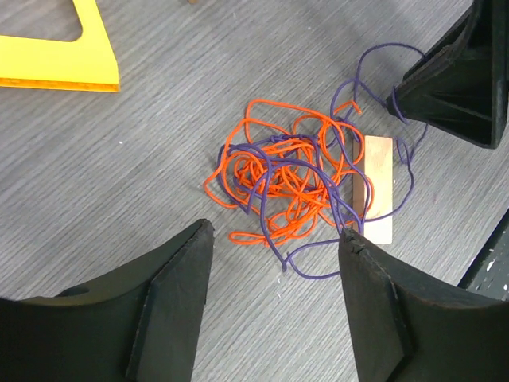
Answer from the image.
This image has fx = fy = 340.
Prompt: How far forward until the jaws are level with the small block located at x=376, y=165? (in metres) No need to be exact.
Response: roughly 0.09 metres

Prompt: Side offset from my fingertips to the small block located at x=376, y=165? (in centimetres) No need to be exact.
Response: 7 centimetres right

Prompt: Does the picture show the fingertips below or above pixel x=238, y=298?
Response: above

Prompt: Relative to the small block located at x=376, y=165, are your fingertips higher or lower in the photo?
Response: lower

